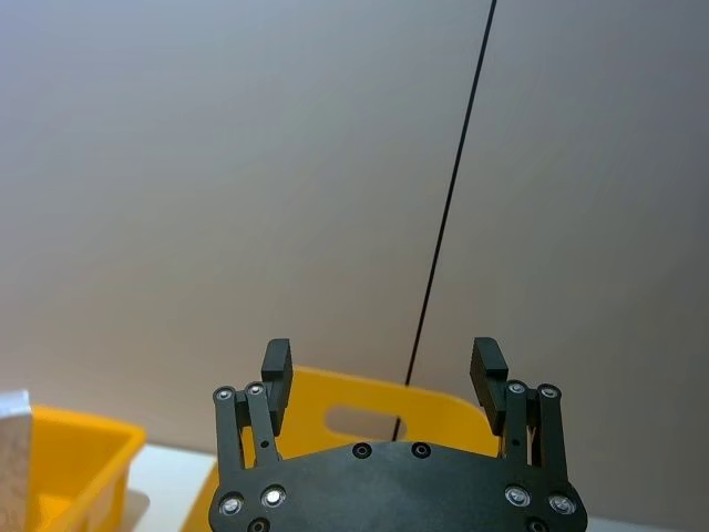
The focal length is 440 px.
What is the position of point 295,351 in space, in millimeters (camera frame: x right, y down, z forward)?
(-60, 84, 426)

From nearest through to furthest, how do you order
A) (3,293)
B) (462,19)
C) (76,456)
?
1. (76,456)
2. (462,19)
3. (3,293)

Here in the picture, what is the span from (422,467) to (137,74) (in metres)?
0.402

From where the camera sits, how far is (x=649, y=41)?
37.9cm

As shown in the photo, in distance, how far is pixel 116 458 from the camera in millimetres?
309

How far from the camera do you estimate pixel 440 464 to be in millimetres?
114

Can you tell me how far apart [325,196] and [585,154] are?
24.2 centimetres

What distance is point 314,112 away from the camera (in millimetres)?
386

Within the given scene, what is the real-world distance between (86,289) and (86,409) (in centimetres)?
12.6

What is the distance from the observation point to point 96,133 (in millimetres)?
385

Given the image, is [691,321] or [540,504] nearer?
[540,504]

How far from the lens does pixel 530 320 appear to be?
426 mm

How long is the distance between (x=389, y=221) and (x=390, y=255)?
3.2 cm

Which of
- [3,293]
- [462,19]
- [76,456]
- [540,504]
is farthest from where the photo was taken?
[3,293]

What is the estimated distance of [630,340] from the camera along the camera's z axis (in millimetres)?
431

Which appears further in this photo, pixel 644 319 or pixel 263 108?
pixel 644 319

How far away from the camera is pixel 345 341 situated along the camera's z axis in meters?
0.426

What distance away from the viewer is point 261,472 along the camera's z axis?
0.114 m

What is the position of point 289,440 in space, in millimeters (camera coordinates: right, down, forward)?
(-65, 170, 422)

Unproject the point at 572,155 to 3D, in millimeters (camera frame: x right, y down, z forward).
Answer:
(198, -101, 397)

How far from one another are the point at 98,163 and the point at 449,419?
0.402 m

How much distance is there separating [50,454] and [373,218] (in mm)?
330

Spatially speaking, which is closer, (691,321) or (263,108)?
(263,108)
